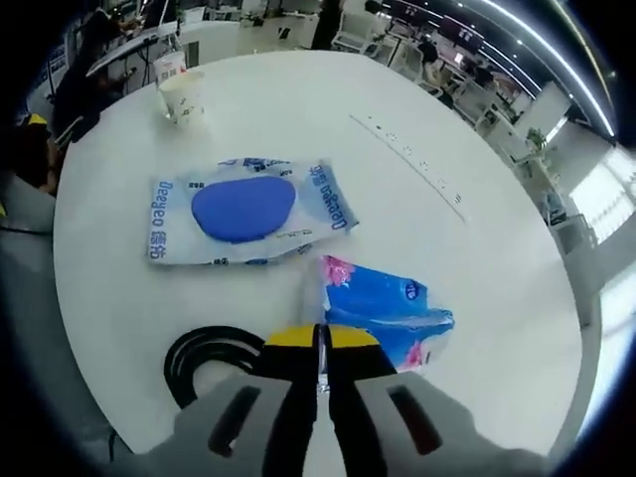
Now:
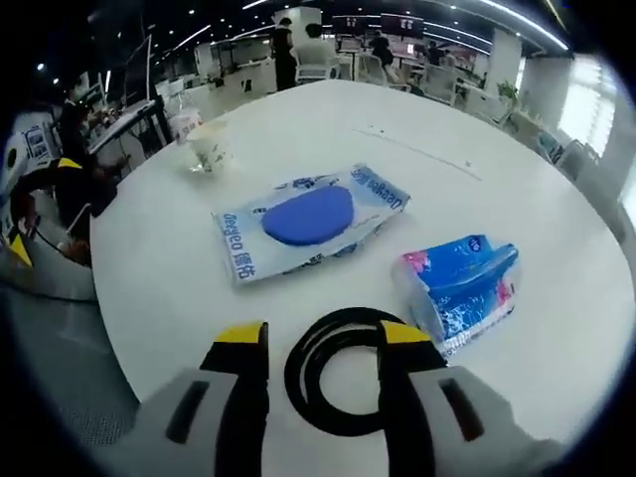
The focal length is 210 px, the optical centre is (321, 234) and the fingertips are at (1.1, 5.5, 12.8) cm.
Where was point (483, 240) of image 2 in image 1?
[422, 293]
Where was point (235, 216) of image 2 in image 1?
[171, 186]
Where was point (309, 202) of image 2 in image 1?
[247, 190]
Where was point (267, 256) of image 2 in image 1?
[183, 242]
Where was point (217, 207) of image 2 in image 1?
[165, 168]
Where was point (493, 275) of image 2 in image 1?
[413, 333]
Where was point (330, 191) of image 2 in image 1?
[274, 183]
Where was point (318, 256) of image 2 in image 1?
[223, 260]
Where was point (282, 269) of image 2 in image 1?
[190, 261]
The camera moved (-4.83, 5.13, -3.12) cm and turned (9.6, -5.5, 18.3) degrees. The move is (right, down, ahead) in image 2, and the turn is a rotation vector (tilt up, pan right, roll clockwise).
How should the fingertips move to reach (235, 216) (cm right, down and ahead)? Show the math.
Same point in image 1: (171, 186)
Lens distortion: large, but it mostly cancels out here
Corrected for the turn = (171, 186) rotated by (-9.6, 5.5, -18.3) degrees = (199, 266)
Disparity in y = 266 - 216 = 50 px
Pixels from centre = 266 - 234 = 32 px
Depth = (focal length * move down - pixels from centre * move ahead) / disparity = (210 * 5.13 - 32 * (-3.12)) / 50 = (1077.3 - (-99.84)) / 50 = 1177.14 / 50 = 23.5 cm
Right of the camera ≈ -10.2 cm
Down from the camera ≈ -2.1 cm
Offset = (right, down, depth) - fingertips = (-10.2, -2.1, 23.5) - (1.1, 5.5, 12.8) = (-11.3, -7.6, 10.7) cm
Between the fingers? no
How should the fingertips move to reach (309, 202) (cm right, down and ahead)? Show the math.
Same point in image 1: (247, 190)
Lens distortion: small
Corrected for the turn = (247, 190) rotated by (-9.6, 5.5, -18.3) degrees = (265, 247)
Disparity in y = 247 - 202 = 45 px
Pixels from centre = 247 - 234 = 13 px
Depth = (focal length * move down - pixels from centre * move ahead) / disparity = (210 * 5.13 - 13 * (-3.12)) / 45 = (1077.3 - (-40.56)) / 45 = 1117.86 / 45 = 24.8 cm
Right of the camera = (x - centre x) * depth / focal length = (309 - 321) * 24.8 / 210 = -1.4 cm
Down from the camera = (y - centre y) * depth / focal length = (202 - 234) * 24.8 / 210 = -3.8 cm
Offset = (right, down, depth) - fingertips = (-1.4, -3.8, 24.8) - (1.1, 5.5, 12.8) = (-2.5, -9.3, 12.0) cm
Between the fingers? no
